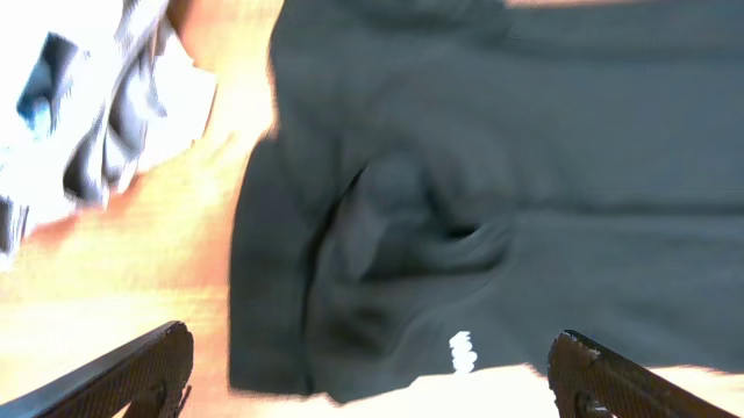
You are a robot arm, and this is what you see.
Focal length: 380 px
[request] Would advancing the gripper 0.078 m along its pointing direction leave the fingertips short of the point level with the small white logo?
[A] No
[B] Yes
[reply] B
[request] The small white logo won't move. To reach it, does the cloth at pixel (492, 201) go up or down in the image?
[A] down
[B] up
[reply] A
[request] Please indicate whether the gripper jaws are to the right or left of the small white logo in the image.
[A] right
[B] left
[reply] B
